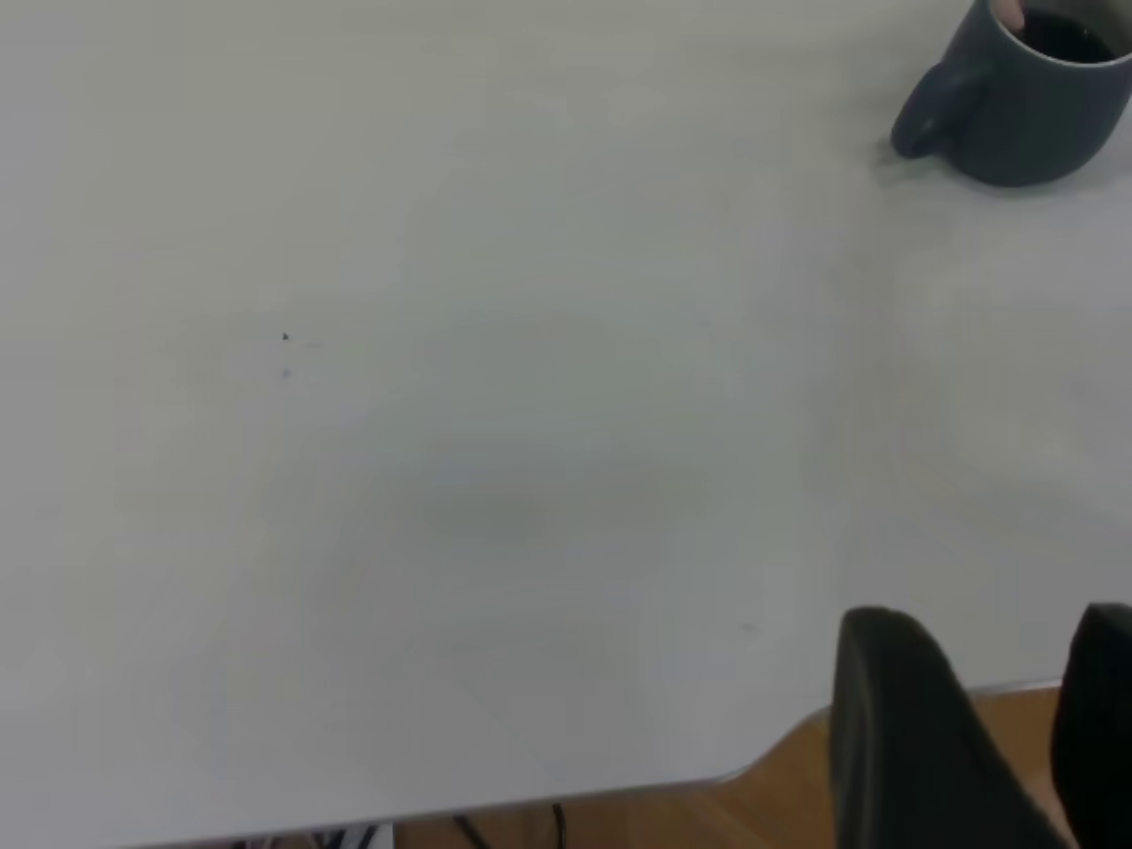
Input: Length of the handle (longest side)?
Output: 5.8 centimetres
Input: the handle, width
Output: 2.8 centimetres
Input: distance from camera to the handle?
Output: 52.5 centimetres
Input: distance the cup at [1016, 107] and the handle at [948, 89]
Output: 3.4 centimetres
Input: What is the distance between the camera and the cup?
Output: 52.6 centimetres
